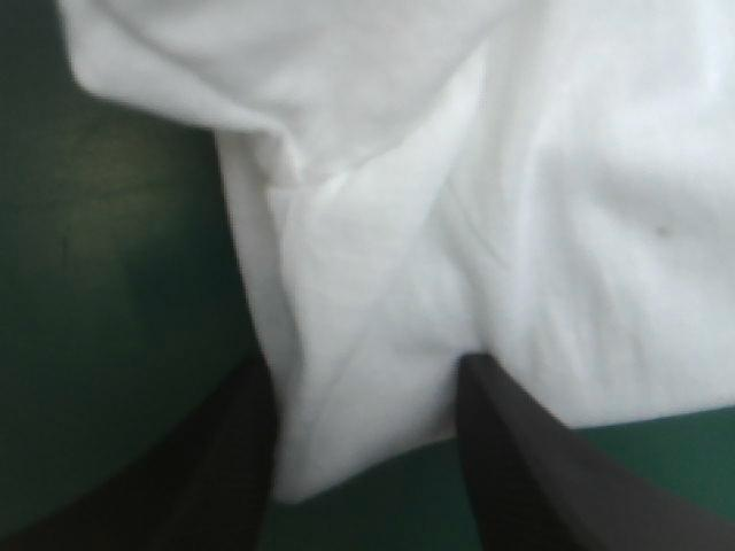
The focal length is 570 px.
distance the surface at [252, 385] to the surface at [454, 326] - 0.039 m
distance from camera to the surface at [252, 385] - 0.101 m
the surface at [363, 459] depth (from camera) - 0.114 m
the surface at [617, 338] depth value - 0.113 m
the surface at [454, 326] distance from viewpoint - 0.107 m
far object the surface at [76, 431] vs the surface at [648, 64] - the surface at [76, 431]
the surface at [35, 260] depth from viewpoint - 0.104 m
